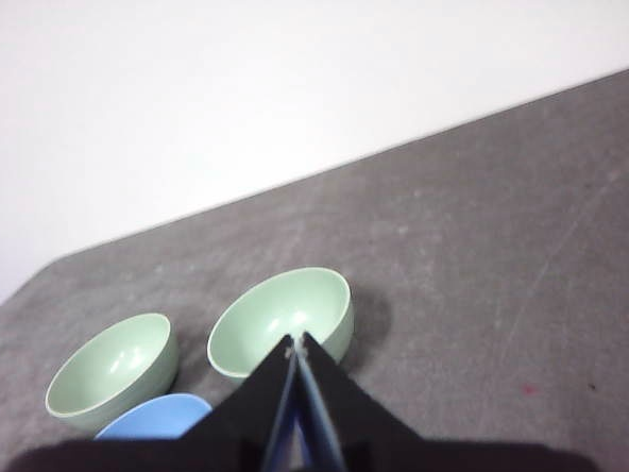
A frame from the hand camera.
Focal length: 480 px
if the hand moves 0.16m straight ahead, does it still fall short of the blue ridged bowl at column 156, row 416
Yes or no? Yes
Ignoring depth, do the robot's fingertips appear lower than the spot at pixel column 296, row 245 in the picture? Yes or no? Yes
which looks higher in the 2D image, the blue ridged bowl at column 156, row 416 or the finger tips The finger tips
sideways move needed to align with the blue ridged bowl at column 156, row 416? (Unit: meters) Left: 0.114m
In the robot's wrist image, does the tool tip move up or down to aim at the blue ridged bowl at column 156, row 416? Down
